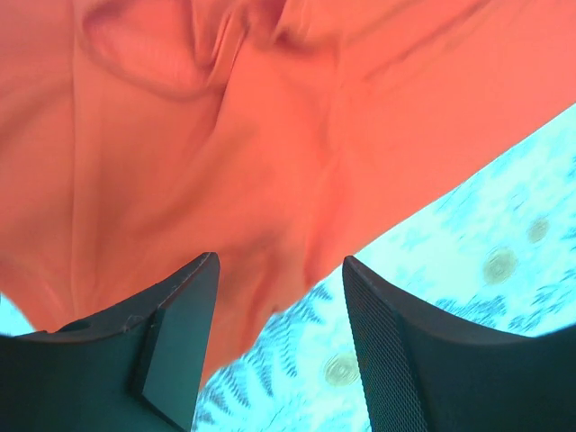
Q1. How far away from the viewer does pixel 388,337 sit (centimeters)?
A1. 8.4

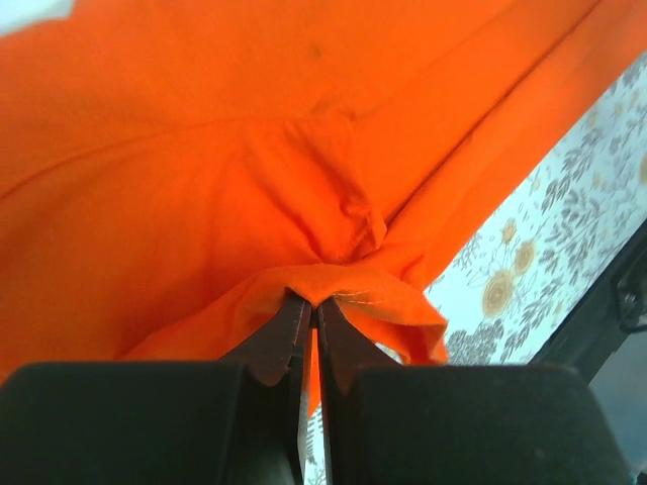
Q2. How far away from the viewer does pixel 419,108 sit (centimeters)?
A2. 24.3

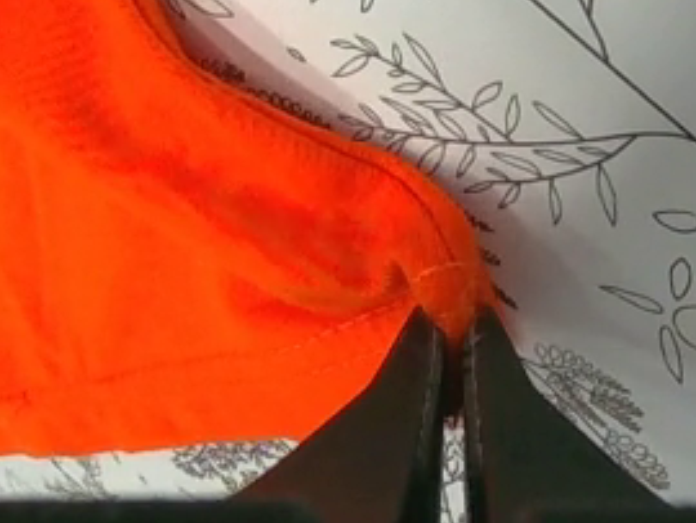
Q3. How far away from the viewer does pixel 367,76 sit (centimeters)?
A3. 14.2

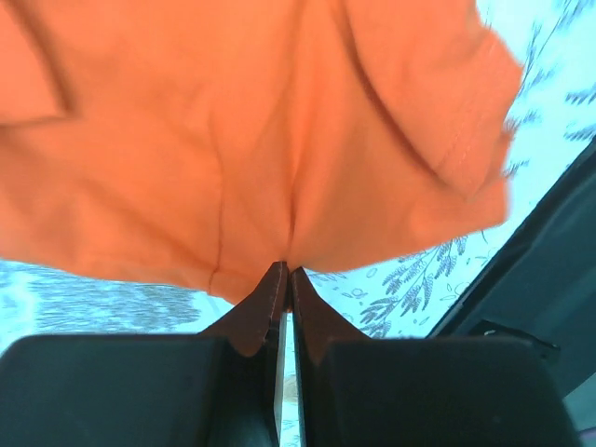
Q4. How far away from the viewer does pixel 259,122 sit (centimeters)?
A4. 17.1

